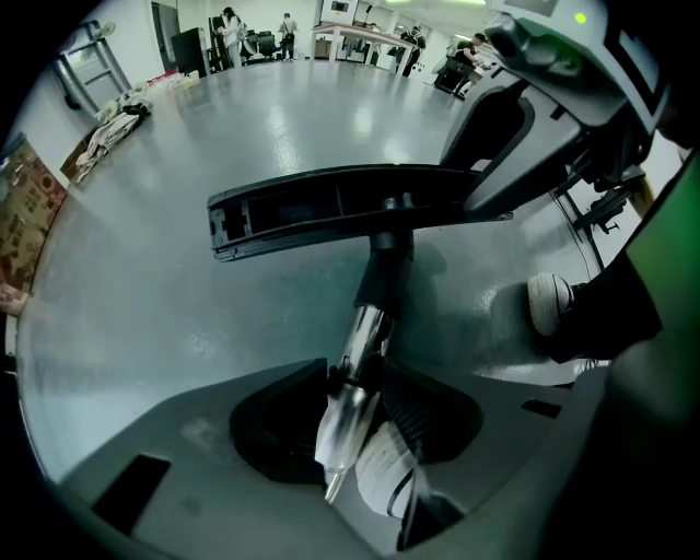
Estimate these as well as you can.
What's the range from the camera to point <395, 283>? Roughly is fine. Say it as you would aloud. Twelve centimetres
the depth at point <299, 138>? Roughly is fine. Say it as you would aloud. Twenty centimetres
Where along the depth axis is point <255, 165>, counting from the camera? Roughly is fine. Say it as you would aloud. Seventeen centimetres
